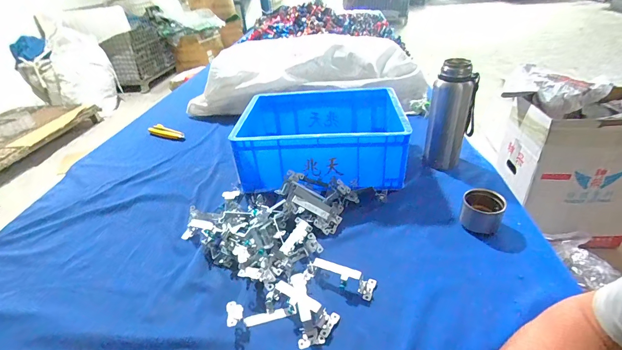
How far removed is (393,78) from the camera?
96.6 cm

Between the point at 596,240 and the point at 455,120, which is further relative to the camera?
the point at 596,240

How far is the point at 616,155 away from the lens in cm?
102.6

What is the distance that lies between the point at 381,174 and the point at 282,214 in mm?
212

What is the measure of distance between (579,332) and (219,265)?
1.503ft

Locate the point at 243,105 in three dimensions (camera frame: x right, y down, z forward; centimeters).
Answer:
(-21.5, -22.2, 102.5)

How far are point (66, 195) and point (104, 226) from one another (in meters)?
0.178

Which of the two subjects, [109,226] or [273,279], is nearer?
[273,279]

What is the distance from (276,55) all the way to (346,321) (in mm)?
886

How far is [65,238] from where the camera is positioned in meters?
0.607

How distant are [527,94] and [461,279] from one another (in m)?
0.944

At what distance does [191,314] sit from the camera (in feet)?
1.469

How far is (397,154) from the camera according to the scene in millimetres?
592

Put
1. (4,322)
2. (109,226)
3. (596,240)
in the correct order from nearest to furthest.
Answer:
(4,322)
(109,226)
(596,240)

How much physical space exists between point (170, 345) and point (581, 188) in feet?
4.361

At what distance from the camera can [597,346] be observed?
0.297m

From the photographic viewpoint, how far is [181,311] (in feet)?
1.488

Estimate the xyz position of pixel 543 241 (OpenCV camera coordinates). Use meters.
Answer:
(0.380, 0.108, 0.524)

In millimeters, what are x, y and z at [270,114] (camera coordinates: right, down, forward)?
(-103, -155, 818)

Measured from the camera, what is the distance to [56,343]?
1.397 feet

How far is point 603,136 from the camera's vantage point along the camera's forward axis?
0.997 m

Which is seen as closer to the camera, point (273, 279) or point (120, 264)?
point (273, 279)

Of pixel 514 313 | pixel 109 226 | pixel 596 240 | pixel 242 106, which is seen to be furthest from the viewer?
pixel 596 240
